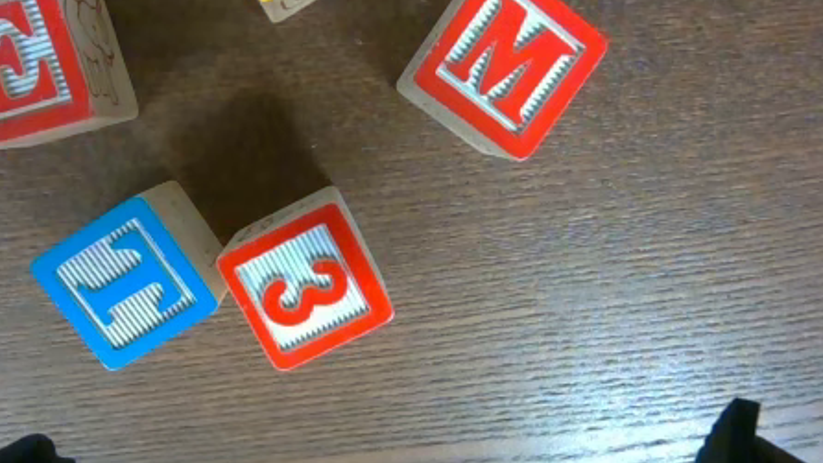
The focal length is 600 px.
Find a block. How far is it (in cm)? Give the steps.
Pixel: (506, 59)
Edge pixels: (441, 16), (566, 108)
Size in the image = sqrt((566 - 441)^2 + (108 - 16)^2) = 155 px
Physical size ≈ 3.2 cm
Depth = focal length * physical size / size in the image = 600 * 3.2 / 155 = 12.4 cm
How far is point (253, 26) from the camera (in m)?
0.15
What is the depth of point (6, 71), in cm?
11.8
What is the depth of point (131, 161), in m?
0.15
